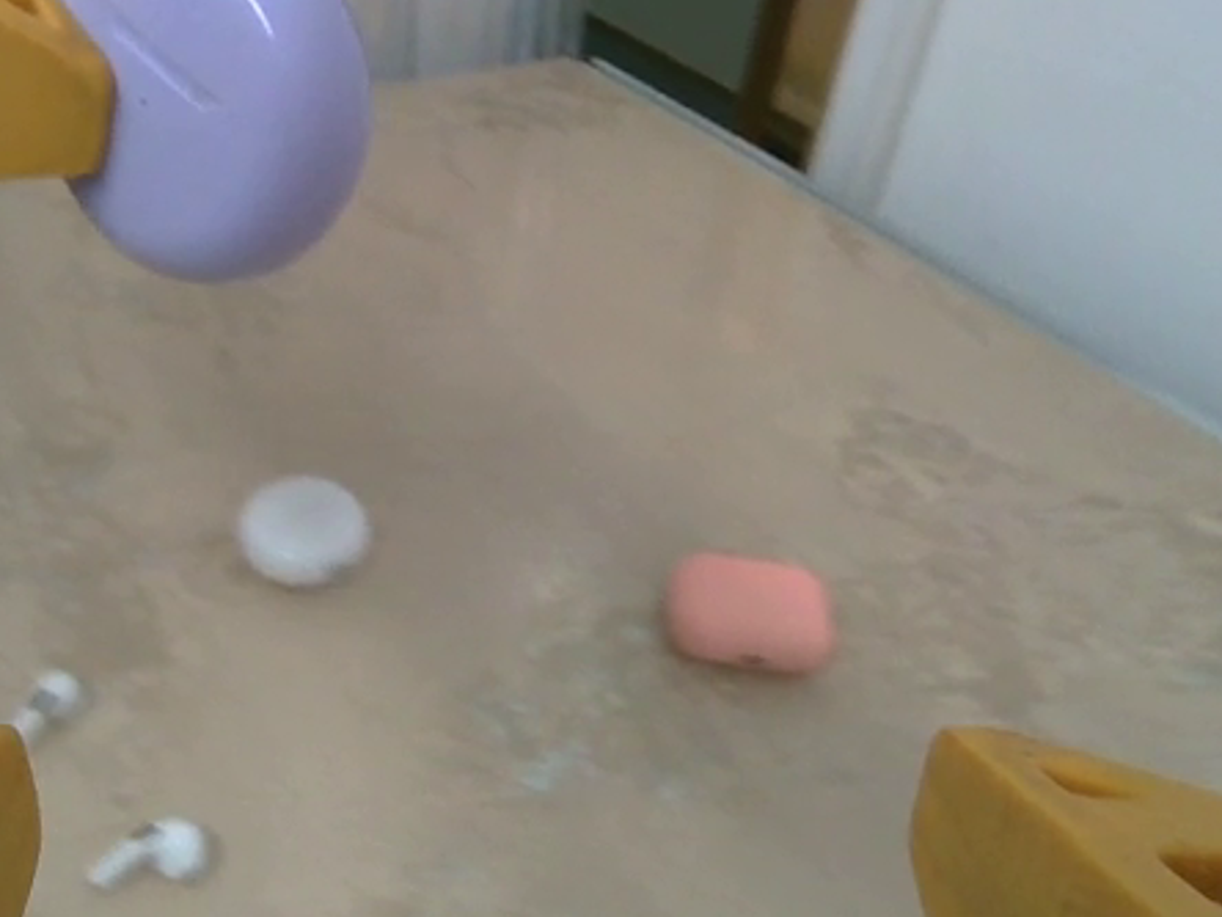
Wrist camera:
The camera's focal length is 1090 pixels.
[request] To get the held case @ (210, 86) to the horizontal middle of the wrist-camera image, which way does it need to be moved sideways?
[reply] right
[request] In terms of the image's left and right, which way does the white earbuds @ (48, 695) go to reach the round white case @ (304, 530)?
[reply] right
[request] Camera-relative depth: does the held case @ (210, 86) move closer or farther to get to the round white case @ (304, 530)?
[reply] farther
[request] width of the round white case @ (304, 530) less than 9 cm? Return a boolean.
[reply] true
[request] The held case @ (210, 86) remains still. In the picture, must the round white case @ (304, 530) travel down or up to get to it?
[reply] up
